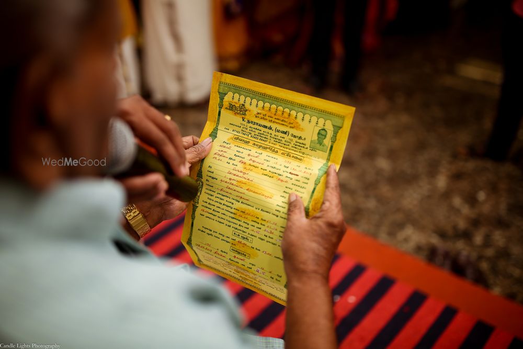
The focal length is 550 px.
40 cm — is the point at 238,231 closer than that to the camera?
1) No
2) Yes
1

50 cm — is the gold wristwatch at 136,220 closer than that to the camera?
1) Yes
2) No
2

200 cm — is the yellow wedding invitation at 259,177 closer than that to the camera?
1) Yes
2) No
1

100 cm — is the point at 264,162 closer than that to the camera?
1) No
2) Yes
2

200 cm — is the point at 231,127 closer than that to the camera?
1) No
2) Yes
2

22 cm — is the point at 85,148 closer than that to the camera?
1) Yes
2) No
2

